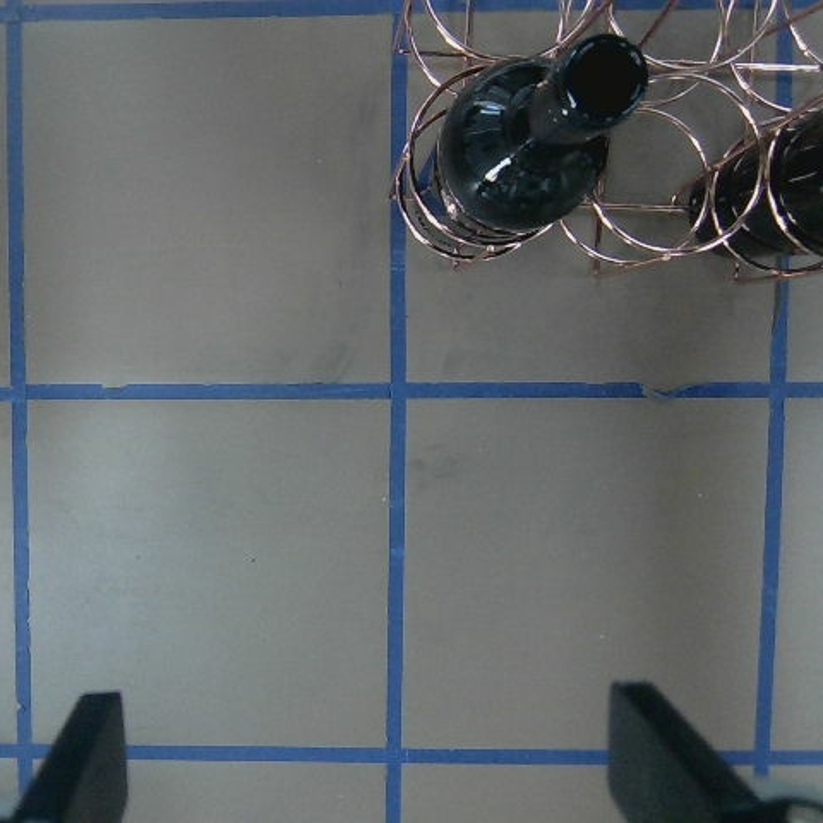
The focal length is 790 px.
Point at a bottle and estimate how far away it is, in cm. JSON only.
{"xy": [522, 150], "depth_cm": 30.9}
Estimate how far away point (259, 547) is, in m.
0.51
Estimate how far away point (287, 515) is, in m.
0.51
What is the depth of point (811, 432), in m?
0.50
